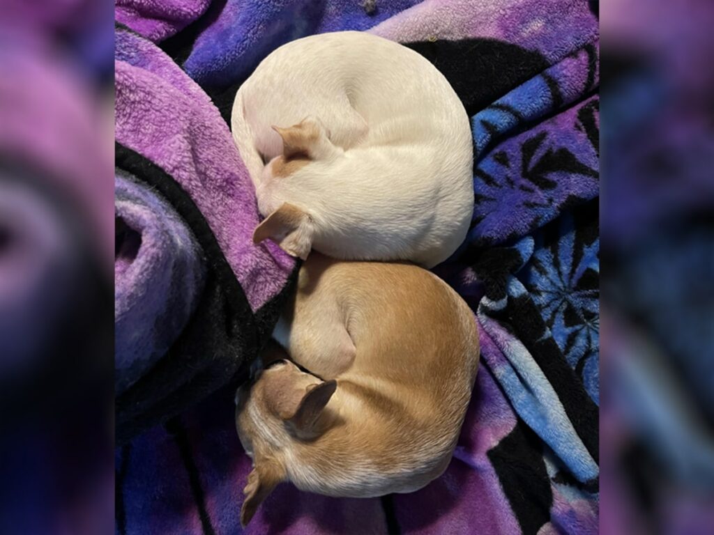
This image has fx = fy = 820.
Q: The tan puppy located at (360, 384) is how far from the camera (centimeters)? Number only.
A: 82.5
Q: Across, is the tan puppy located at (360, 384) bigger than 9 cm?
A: yes
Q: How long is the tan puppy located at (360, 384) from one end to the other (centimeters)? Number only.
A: 31.0
